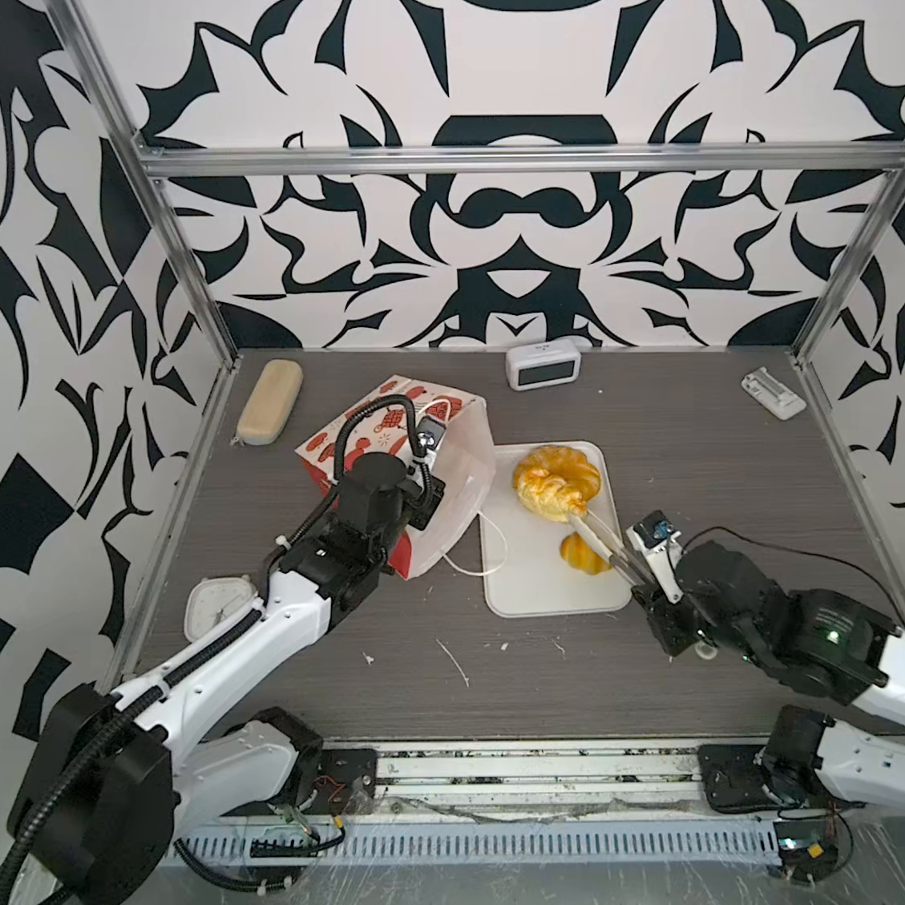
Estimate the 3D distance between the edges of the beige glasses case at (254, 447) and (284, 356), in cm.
19.0
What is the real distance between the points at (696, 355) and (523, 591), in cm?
64.8
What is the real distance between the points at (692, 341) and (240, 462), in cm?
91.5
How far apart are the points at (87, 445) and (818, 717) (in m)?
1.00
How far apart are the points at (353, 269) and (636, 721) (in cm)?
87.6
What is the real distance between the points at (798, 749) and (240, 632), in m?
0.59
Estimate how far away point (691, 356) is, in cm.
127.2
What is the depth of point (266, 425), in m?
1.07
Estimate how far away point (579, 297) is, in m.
1.18
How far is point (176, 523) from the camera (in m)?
1.04
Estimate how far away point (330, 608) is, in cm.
56.8
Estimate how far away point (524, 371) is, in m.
1.13
